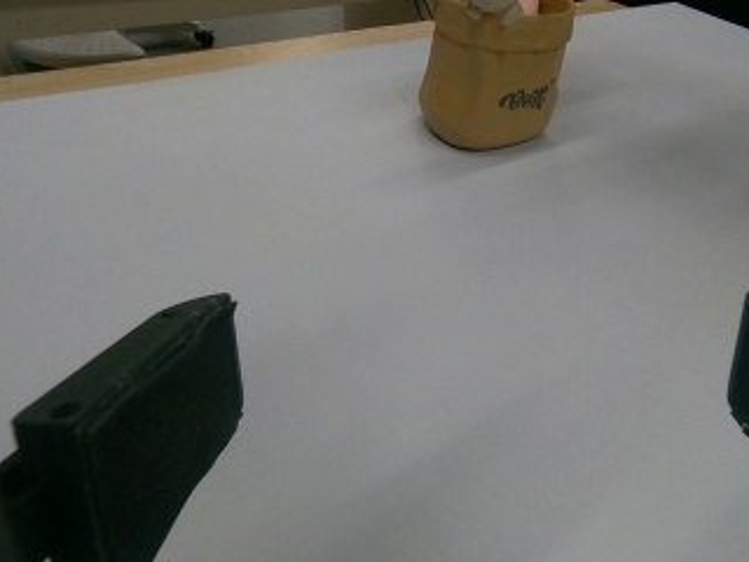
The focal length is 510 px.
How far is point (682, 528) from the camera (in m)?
0.154
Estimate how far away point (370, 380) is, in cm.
18.3
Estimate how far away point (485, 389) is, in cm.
18.5
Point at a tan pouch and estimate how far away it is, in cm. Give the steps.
Location: (495, 64)
Opposite edges: (424, 74), (558, 74)
Size in the image = 558 − 424 = 134 px
Actual size ≈ 7.8 cm
Distance from the camera = focal length × actual size ÷ size in the image = 510 × 7.8 ÷ 134 = 29.7 cm
